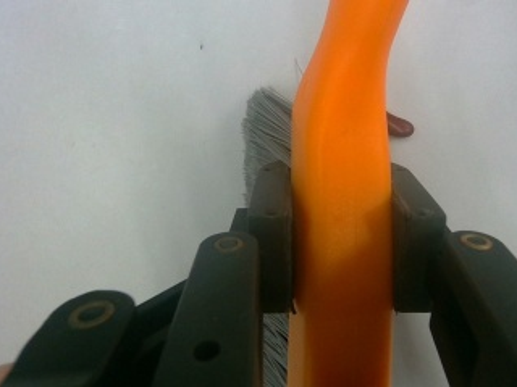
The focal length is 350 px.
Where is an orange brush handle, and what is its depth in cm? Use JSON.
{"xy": [340, 336], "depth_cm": 8.1}
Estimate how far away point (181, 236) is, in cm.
14.7
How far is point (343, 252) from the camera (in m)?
0.079
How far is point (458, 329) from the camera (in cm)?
6.4
